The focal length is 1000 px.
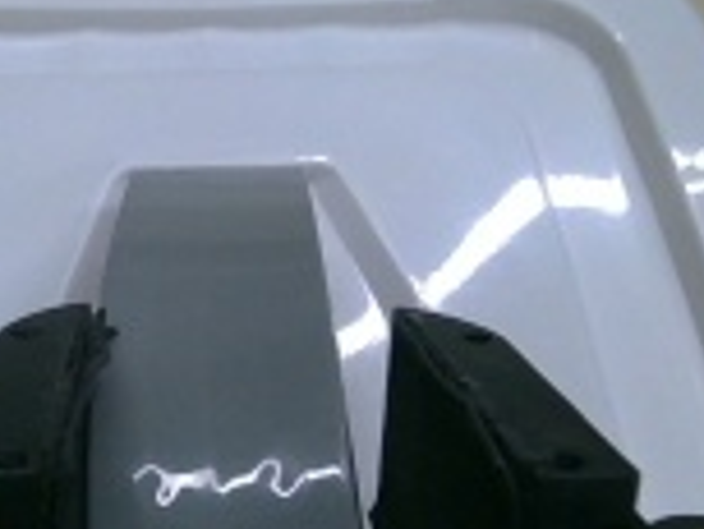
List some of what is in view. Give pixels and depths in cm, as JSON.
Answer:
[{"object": "grey handle", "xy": [232, 365], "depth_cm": 9.3}]

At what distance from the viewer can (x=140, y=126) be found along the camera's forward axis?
0.543ft

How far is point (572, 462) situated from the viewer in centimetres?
7.9

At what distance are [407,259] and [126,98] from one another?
0.179 feet

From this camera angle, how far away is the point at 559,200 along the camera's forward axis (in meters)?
0.169

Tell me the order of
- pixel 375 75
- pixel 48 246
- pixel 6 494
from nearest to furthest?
pixel 6 494, pixel 48 246, pixel 375 75

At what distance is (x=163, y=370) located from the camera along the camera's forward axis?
0.091 metres

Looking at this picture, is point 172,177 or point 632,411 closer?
point 172,177

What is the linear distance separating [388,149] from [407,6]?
29mm

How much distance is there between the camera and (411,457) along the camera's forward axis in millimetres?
95

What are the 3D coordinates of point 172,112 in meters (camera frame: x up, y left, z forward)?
(0.025, 0.030, 0.168)

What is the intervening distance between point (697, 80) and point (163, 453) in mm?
126

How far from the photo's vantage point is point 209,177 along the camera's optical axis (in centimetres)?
12.6

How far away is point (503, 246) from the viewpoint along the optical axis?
6.40 inches

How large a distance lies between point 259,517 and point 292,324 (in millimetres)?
21

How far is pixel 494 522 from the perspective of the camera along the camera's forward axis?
0.260 ft

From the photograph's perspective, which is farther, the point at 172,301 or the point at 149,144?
the point at 149,144

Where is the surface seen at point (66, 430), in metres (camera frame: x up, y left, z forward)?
(-0.013, 0.023, 0.076)
